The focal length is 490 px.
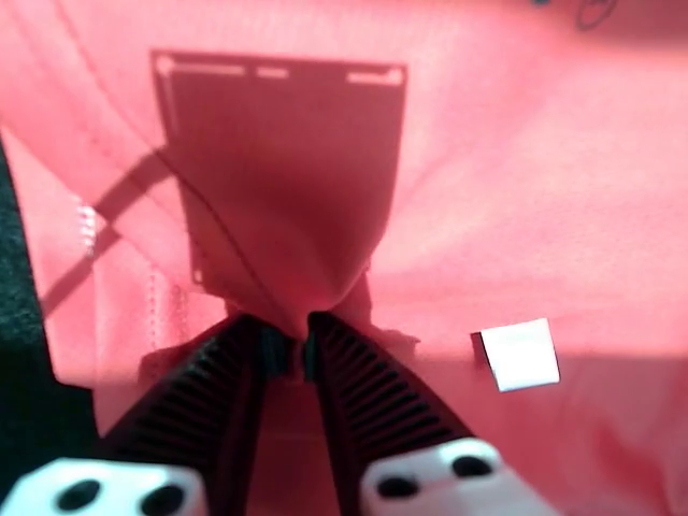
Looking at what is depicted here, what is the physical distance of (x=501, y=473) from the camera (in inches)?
2.92

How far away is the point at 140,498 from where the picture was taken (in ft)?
0.223

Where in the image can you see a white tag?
(519, 355)
